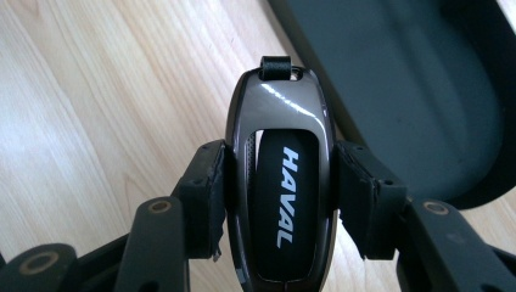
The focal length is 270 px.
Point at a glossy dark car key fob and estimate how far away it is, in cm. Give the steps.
Position in the image: (280, 136)
Edge pixels: (228, 175), (329, 173)
Size in the image = sqrt((329 - 228)^2 + (175 - 173)^2) = 101 px
True size: about 3.3 cm
Depth = focal length * true size / size in the image = 270 * 3.3 / 101 = 8.8 cm
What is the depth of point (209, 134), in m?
0.209
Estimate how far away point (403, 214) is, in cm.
6.8
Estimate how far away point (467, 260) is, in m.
0.049
